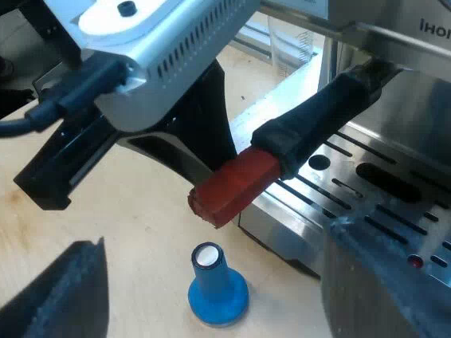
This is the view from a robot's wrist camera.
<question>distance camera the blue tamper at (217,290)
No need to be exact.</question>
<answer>Somewhere near 38 cm.</answer>
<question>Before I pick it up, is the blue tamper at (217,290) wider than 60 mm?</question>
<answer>No.</answer>
